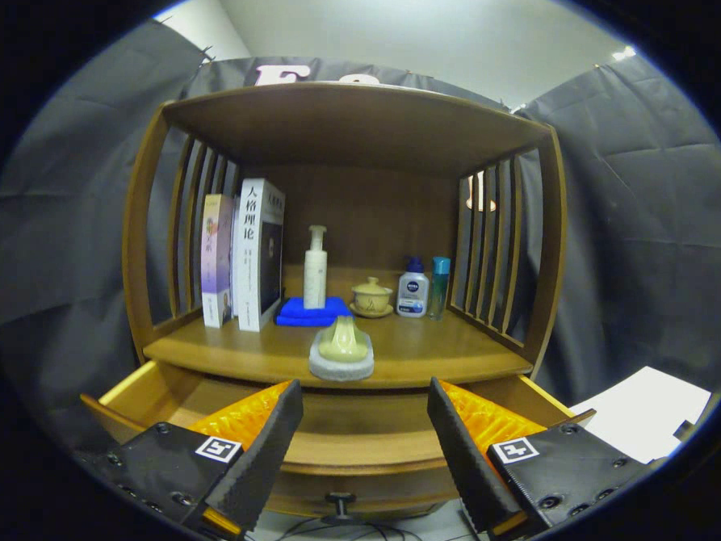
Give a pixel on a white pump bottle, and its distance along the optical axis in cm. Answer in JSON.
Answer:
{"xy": [315, 267], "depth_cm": 49.6}

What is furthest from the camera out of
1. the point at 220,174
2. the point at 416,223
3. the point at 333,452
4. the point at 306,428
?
the point at 416,223

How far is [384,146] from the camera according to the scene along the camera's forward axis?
0.438 m

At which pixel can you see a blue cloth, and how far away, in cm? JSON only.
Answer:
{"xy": [311, 317], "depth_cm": 44.5}

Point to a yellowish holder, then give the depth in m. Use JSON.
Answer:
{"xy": [343, 341], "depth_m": 0.279}

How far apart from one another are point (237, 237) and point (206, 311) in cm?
14.6

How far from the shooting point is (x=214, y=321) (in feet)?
1.241

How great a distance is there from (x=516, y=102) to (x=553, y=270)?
2021 millimetres

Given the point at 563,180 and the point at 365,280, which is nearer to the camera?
the point at 563,180

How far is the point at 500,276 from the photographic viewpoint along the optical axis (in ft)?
1.377

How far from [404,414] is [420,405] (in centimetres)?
3.6

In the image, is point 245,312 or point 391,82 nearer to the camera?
point 245,312

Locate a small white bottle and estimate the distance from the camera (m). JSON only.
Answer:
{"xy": [412, 290], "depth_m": 0.522}

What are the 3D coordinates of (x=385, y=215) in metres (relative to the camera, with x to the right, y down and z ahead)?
(0.057, -0.148, 0.602)

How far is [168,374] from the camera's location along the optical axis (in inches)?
10.67

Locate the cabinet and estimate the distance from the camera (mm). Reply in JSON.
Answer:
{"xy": [350, 220], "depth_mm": 597}

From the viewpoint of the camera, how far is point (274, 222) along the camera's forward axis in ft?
1.501

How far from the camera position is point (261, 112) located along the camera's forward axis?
0.972 feet

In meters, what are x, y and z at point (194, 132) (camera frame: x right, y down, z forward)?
(-0.280, -0.269, 0.317)

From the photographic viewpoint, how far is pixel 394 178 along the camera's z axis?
593mm

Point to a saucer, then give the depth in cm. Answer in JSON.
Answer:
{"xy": [372, 315], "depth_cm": 49.9}

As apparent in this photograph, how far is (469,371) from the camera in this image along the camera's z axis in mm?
286

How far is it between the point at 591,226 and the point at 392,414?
3.537 feet
